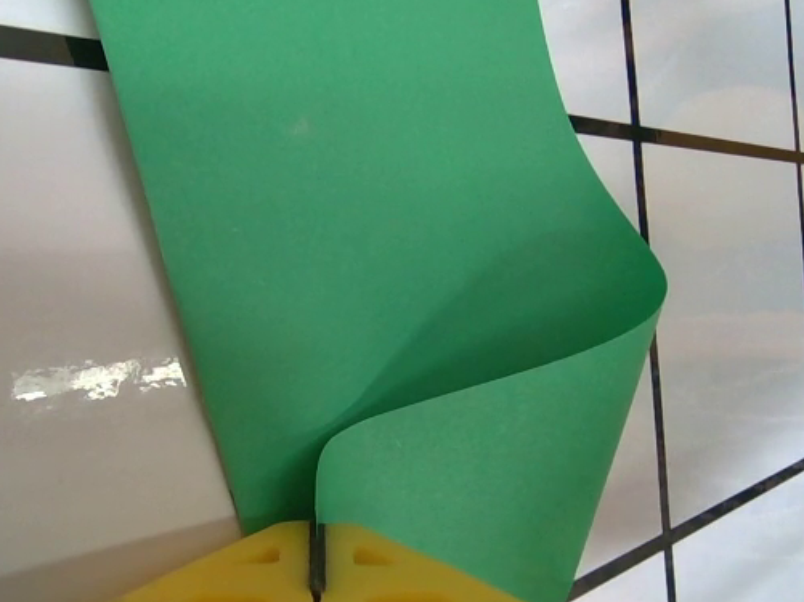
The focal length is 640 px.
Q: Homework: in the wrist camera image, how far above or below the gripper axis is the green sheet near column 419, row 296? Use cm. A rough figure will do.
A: Up by 3 cm
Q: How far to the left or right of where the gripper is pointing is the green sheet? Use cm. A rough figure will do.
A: Right by 2 cm
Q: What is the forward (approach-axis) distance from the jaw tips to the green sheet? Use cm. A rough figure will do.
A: 3 cm
